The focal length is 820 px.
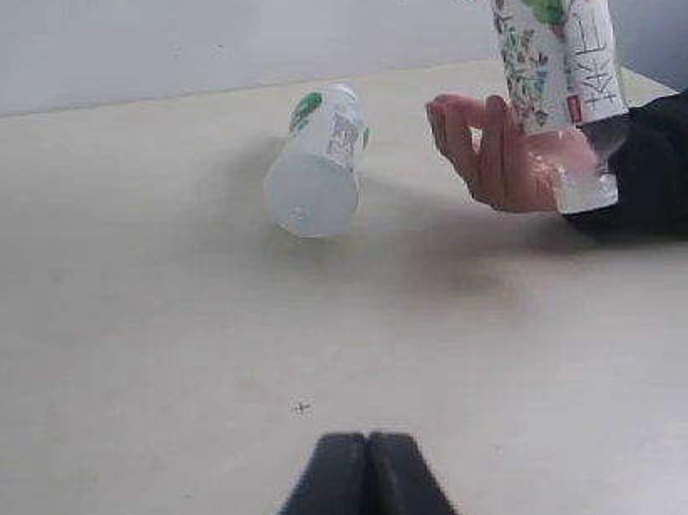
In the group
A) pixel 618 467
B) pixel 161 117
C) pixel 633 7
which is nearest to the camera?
pixel 618 467

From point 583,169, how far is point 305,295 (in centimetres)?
18.1

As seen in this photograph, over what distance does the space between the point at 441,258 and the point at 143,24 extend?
32.1cm

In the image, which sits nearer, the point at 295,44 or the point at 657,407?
the point at 657,407

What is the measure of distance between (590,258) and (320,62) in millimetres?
349

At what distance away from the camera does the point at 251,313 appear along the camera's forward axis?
1.601 ft

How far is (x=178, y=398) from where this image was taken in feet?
1.382

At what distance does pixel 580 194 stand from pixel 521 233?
15.4cm

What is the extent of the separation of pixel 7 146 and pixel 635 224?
0.467 meters

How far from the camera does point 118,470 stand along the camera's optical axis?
1.237 ft

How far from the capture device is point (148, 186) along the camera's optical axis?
601 mm

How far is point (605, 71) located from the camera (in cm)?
42.0

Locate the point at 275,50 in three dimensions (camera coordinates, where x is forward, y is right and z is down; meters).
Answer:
(0.770, -0.063, -0.191)

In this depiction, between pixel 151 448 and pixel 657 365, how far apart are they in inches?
11.74

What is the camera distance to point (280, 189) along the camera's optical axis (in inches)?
21.12

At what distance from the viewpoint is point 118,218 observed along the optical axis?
1.840ft

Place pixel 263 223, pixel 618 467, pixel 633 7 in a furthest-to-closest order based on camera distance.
pixel 633 7, pixel 263 223, pixel 618 467

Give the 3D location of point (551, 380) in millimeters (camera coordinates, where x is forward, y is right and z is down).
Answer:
(468, 119, 71)

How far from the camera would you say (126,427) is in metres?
0.401

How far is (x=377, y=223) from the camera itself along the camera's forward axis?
0.598 meters

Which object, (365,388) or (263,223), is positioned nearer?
(365,388)

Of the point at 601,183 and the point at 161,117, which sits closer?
the point at 601,183

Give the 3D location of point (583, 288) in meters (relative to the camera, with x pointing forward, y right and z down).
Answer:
(0.557, 0.163, 0.021)
